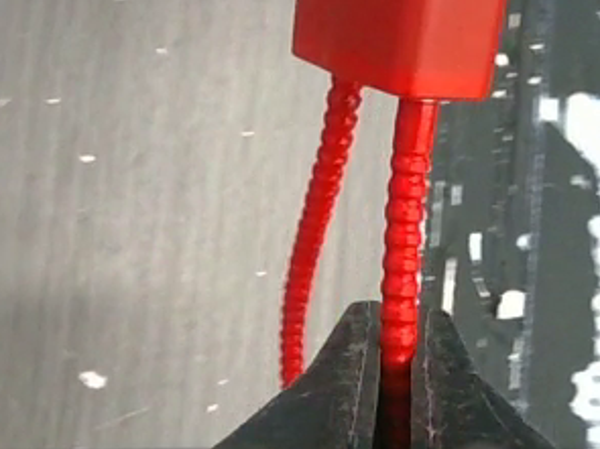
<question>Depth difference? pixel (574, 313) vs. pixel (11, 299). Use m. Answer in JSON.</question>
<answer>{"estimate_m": 0.084}</answer>
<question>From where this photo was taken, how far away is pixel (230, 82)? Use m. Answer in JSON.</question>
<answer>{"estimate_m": 0.319}</answer>
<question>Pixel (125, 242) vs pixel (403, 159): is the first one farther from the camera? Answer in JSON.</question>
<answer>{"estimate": true}</answer>
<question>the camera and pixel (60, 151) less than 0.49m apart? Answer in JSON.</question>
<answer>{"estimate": true}</answer>
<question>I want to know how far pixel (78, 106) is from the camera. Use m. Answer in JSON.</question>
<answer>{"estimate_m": 0.299}</answer>
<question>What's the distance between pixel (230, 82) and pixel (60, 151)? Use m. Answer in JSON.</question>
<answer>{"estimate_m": 0.069}</answer>
